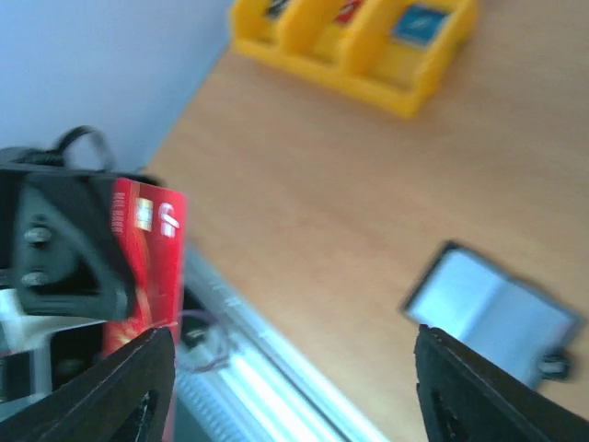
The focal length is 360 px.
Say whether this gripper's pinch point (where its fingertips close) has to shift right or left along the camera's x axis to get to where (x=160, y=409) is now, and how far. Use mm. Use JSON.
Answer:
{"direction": "left", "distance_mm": 32}

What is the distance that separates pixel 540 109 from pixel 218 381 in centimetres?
56.1

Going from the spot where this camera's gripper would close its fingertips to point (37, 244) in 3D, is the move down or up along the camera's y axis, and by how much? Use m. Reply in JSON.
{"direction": "up", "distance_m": 0.022}

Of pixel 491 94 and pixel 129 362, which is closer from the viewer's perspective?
pixel 129 362

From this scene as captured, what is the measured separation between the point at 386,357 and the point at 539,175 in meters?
0.281

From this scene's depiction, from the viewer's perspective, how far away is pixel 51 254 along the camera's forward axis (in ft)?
0.527

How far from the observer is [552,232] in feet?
1.302

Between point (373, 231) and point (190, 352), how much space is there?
1.113 feet

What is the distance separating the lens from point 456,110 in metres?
0.476

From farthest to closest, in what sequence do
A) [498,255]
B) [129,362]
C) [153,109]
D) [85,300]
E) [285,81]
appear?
[153,109], [285,81], [498,255], [85,300], [129,362]

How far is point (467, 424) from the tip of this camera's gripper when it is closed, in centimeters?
4.3

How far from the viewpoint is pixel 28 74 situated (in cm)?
55.9

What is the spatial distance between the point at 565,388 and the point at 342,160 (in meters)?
0.367

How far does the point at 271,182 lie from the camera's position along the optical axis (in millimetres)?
578

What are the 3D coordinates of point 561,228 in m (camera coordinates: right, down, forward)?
(0.297, 0.011, 0.394)

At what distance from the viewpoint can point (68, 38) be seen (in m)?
0.572

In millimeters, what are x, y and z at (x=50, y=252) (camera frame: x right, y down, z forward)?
(-108, 15, 160)

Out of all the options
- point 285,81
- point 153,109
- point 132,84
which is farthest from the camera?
point 153,109

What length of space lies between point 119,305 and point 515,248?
1.380 feet

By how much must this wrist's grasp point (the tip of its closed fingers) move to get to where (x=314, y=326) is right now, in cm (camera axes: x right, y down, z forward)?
(3.0, 11.2, 39.4)

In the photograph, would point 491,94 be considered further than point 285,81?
No

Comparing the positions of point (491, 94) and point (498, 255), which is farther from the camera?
point (491, 94)

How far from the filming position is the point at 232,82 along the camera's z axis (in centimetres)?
67.3

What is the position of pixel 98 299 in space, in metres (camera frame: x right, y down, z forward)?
(-0.077, 0.032, 0.143)

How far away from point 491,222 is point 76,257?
0.426 m

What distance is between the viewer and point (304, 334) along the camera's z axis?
493 mm

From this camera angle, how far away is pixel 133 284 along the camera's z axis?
5.33 inches
